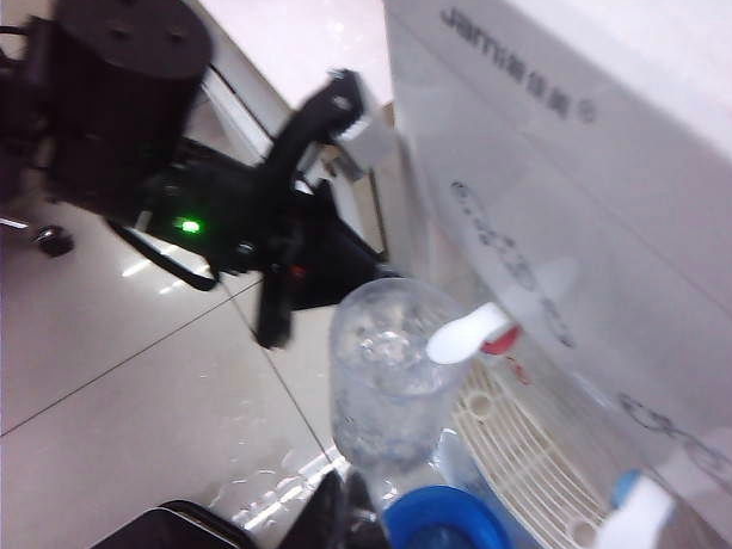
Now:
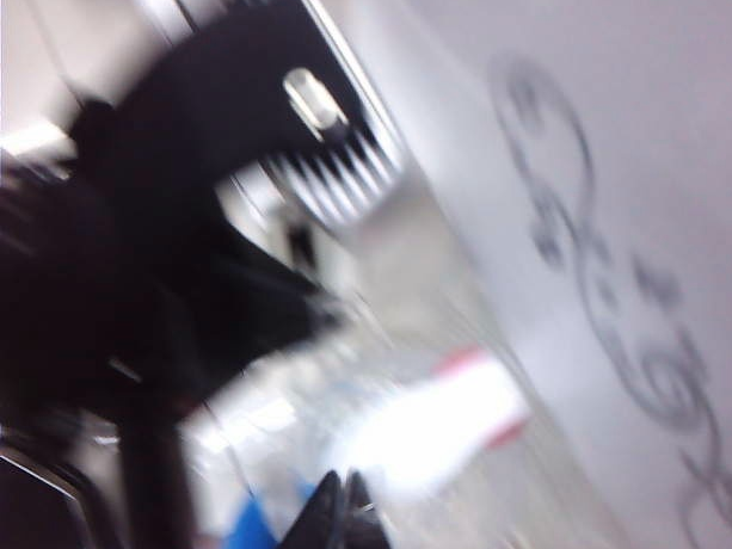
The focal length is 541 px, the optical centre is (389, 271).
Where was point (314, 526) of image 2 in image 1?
on the gripper
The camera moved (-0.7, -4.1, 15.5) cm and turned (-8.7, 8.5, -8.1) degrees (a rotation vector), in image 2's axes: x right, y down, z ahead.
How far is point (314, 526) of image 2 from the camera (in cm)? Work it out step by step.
Match in image 1: it moves with the camera, so can't triangulate
Estimated depth ≈ 8.1 cm
